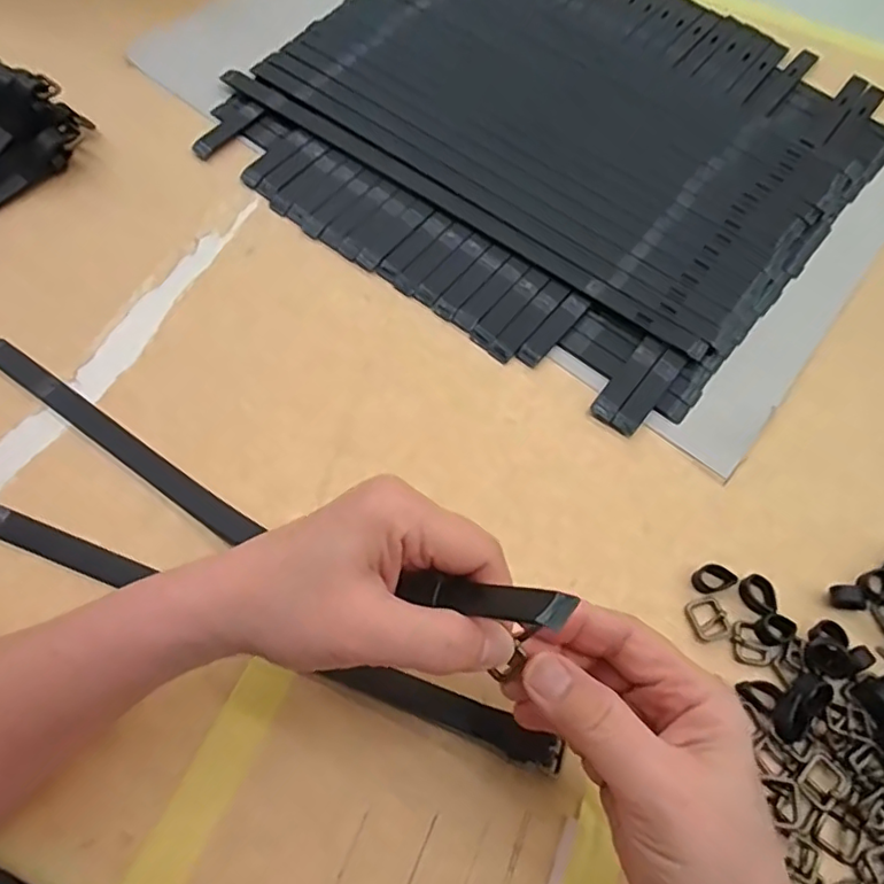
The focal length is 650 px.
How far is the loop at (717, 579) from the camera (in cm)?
36.1
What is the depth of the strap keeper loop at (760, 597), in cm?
35.5
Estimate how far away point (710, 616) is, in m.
0.351
